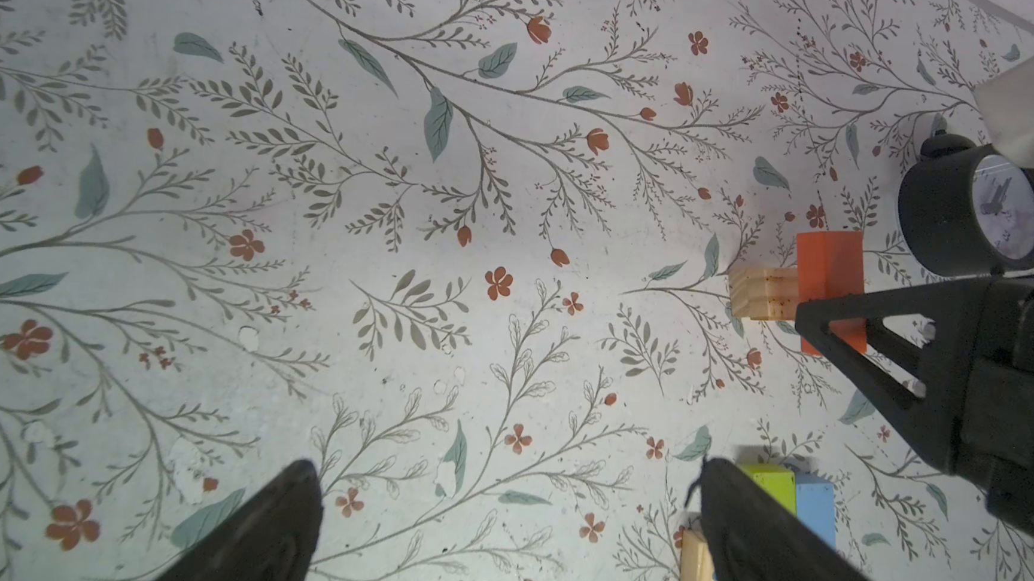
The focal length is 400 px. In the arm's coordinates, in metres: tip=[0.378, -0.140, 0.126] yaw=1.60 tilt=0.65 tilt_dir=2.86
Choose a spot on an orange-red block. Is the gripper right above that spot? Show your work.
Orange-red block: at (830, 253)
Going straight down, the gripper lands at: (458, 393)
Offset right in the picture ≈ 0.182 m
Offset up in the picture ≈ 0.066 m
Picture right, in the arm's axes = (cos(yaw), sin(yaw)) = (cos(1.60), sin(1.60)) = (-0.029, 1.000)
Picture up, in the arm's axes = (-sin(yaw), cos(yaw)) = (-1.000, -0.029)
Move = offset right · picture right + offset up · picture up = 0.182 · (-0.029, 1.000) + 0.066 · (-1.000, -0.029) = (-0.071, 0.180) m
New position = tip + move = (0.378, -0.140) + (-0.071, 0.180) = (0.307, 0.040) m
Length of the move = √((-0.071)² + 0.180²) = 0.193 m
Lined up (within 0.02 m)? 0.193 ≥ 0.02, so no
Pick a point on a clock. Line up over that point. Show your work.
Clock: at (973, 203)
Going straight down, the gripper lands at: (458, 393)
Offset right in the picture ≈ 0.365 m
Offset up in the picture ≈ 0.110 m
Picture right, in the arm's axes = (cos(yaw), sin(yaw)) = (cos(1.60), sin(1.60)) = (-0.029, 1.000)
Picture up, in the arm's axes = (-sin(yaw), cos(yaw)) = (-1.000, -0.029)
Move = offset right · picture right + offset up · picture up = 0.365 · (-0.029, 1.000) + 0.110 · (-1.000, -0.029) = (-0.121, 0.362) m
New position = tip + move = (0.378, -0.140) + (-0.121, 0.362) = (0.257, 0.222) m
Length of the move = √((-0.121)² + 0.362²) = 0.382 m
Lined up before the move (within 0.02 m)? 0.382 ≥ 0.02, so no
